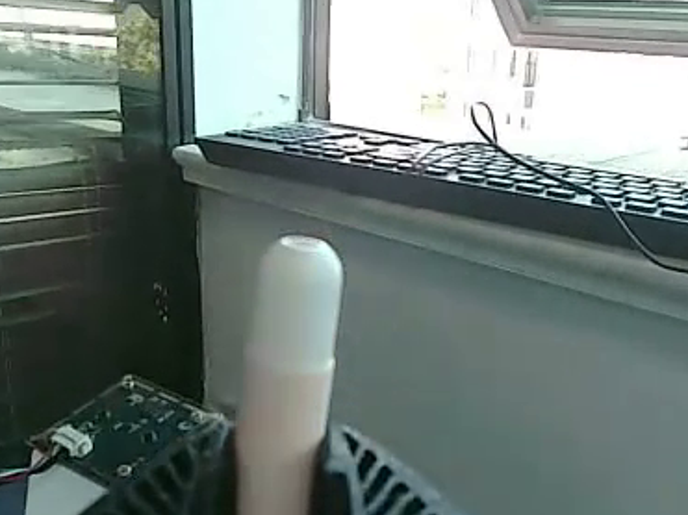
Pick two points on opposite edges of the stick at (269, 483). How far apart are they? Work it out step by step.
True size ≈ 1.1 cm
Opposite edges: (238, 480), (312, 489)
Size in pixels = √((312 − 238)² + (489 − 480)²) = 75 px
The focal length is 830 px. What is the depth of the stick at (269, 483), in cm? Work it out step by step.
Depth = focal length × true size / size in pixels = 830 × 1.1 / 75 = 12.2 cm
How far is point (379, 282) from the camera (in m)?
0.649
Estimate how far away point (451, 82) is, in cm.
101.4
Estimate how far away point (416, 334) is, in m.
0.635
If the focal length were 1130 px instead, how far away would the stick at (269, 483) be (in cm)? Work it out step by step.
Depth = focal length × true size / size in pixels = 1130 × 1.1 / 75 = 16.6 cm
